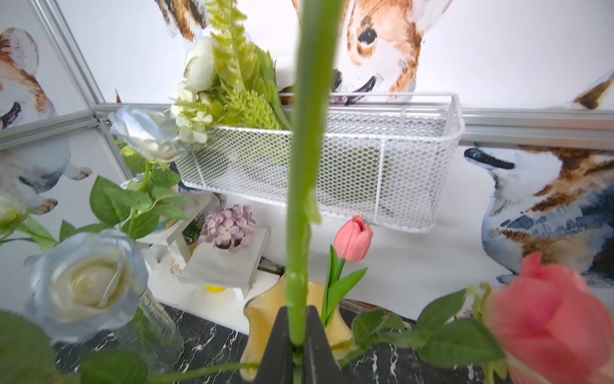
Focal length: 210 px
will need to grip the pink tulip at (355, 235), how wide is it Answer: Roughly 44 mm
